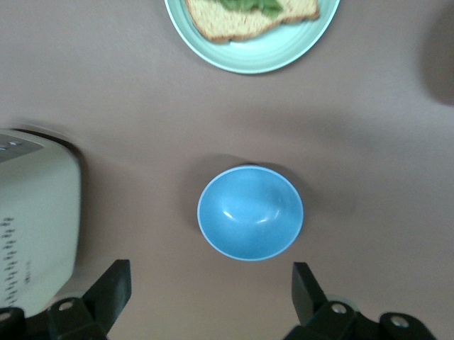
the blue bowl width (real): 0.135 m
